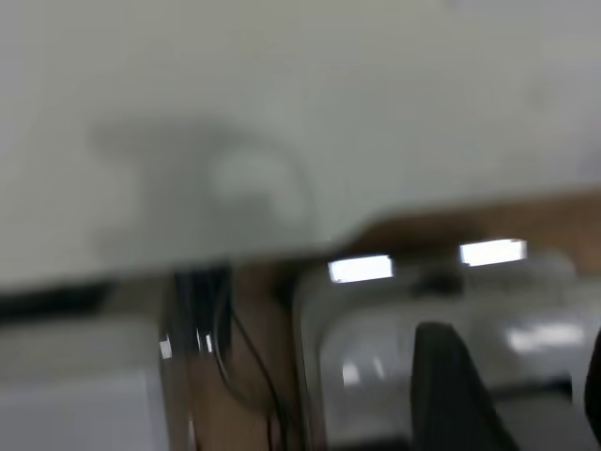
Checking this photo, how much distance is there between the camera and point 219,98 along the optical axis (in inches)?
17.15

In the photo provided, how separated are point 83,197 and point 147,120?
0.075 metres

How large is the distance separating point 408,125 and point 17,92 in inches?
11.47

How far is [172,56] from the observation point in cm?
42.5

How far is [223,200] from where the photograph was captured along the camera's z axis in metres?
0.448

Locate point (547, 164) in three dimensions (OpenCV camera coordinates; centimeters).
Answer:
(20.4, -5.7, 49.1)

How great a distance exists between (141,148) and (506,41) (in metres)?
0.301

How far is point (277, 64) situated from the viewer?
43.9cm

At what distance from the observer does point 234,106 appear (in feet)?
1.438

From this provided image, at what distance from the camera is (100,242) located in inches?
17.17

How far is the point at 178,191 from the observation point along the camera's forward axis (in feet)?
1.445

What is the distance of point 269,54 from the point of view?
1.435ft

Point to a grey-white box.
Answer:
(377, 362)

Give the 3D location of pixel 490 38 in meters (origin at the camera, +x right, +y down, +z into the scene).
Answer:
(0.147, -0.156, 0.465)
